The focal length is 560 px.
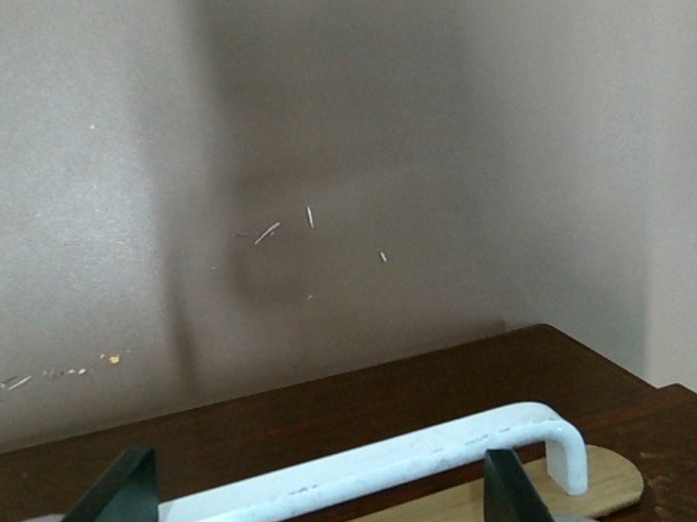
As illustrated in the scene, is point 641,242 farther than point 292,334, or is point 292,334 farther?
point 641,242

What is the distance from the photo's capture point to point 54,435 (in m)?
0.289

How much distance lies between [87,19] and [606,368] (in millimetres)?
301

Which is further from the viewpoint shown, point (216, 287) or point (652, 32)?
point (652, 32)

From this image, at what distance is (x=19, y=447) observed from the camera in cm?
28.6

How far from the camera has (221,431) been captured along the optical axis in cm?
27.6

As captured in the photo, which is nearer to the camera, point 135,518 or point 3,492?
point 135,518

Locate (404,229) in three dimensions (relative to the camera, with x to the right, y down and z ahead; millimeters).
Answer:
(31, -18, 313)

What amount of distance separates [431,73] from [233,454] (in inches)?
8.46

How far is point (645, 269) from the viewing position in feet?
1.192

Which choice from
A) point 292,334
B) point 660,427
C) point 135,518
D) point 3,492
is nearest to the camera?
point 135,518

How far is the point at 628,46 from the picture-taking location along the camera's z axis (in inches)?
12.68

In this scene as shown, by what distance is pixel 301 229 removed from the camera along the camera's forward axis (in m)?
0.298

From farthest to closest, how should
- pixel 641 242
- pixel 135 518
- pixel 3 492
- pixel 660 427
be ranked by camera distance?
pixel 641 242 → pixel 3 492 → pixel 660 427 → pixel 135 518

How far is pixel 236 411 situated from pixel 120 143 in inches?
5.74

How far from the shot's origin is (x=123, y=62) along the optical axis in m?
0.257

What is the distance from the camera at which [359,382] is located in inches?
12.15

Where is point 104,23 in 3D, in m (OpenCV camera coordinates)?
(-0.110, -0.107, 0.251)

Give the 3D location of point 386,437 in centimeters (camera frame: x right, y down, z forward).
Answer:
(1.7, 8.0, 25.4)

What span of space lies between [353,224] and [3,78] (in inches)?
6.97

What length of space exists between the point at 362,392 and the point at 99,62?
20.5 centimetres

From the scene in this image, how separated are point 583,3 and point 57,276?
315 millimetres

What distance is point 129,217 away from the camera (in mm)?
274
